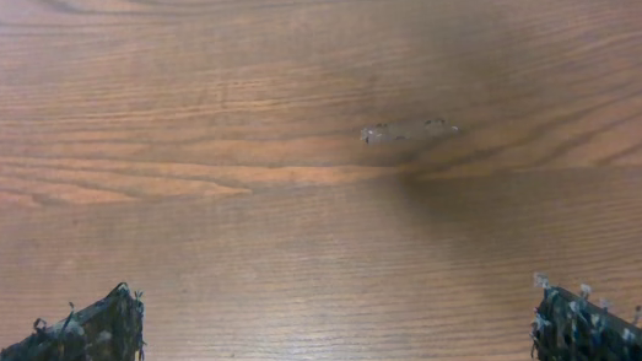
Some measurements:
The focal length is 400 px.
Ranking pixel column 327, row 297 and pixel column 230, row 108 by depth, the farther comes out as pixel column 230, row 108.
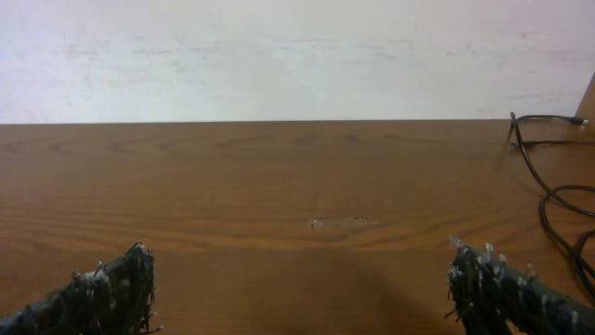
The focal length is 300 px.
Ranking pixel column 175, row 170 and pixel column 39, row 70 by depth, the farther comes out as pixel column 39, row 70.
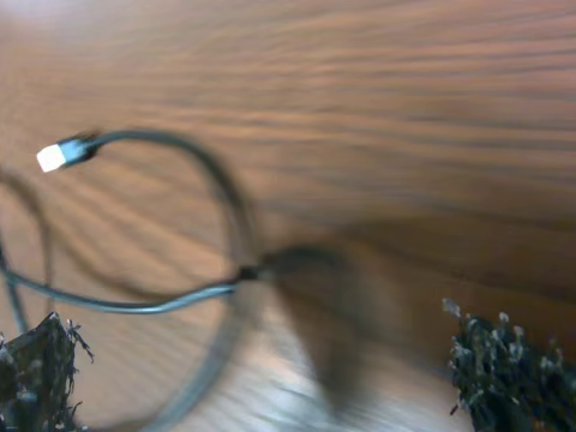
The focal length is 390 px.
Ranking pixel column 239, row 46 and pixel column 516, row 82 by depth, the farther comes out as pixel column 239, row 46.
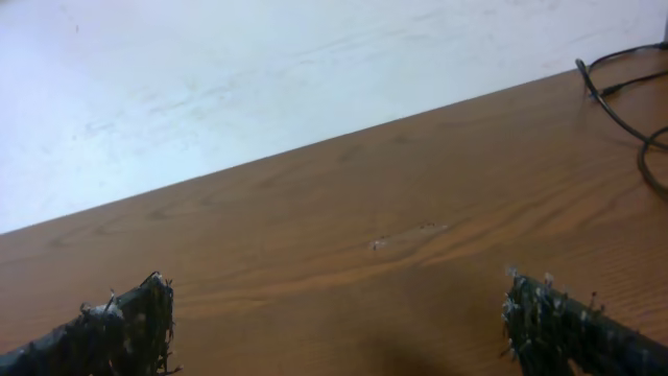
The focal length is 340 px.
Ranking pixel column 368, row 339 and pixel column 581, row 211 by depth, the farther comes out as pixel column 581, row 211.
